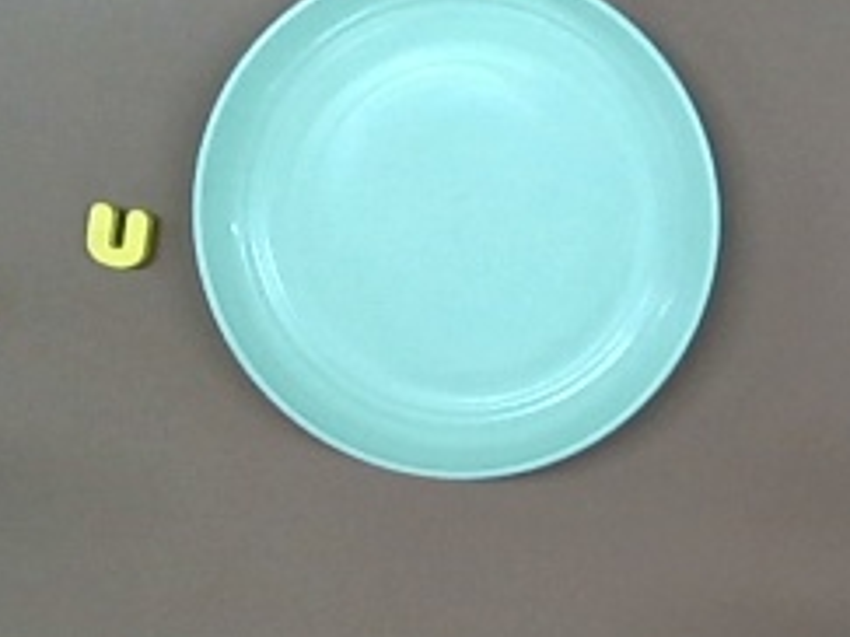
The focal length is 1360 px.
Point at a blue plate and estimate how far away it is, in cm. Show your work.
Pixel: (459, 190)
Edge pixels: (194, 217), (718, 217)
Size in the image = 718 - 194 = 524 px
Real size ~ 19.9 cm
Distance = focal length * real size / size in the image = 1360 * 19.9 / 524 = 51.6 cm
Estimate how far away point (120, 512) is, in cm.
56.2
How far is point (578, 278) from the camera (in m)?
0.53
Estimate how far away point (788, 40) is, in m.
0.52
